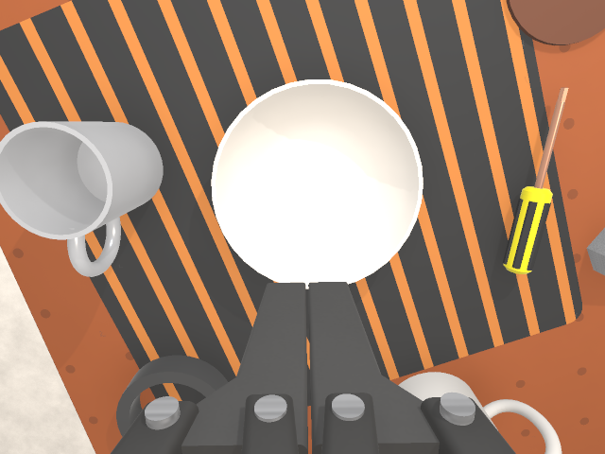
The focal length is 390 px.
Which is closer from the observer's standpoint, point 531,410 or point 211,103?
point 211,103

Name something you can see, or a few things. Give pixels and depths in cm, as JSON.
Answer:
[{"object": "screwdriver", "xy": [533, 207], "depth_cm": 29.6}, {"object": "mug", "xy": [75, 182], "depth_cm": 29.4}, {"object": "bowl", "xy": [317, 183], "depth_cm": 30.6}]

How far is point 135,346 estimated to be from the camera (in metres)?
0.346

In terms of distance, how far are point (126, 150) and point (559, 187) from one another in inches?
12.89

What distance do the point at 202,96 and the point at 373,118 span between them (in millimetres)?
129

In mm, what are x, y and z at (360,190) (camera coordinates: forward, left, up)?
(308, -46, 29)

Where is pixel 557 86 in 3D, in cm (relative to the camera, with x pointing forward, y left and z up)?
(29.4, -19.3, 10.6)

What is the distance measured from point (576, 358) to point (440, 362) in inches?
4.90

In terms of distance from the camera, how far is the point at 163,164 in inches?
11.98

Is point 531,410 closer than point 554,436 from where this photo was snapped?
No

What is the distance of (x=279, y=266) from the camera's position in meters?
0.303

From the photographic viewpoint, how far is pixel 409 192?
0.287m

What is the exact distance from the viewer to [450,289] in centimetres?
33.5

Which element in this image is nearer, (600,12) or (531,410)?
(600,12)

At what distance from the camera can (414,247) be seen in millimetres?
325

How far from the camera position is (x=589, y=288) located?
1.107ft

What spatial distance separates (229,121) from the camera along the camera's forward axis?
29.7cm

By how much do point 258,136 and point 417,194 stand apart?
12.4cm
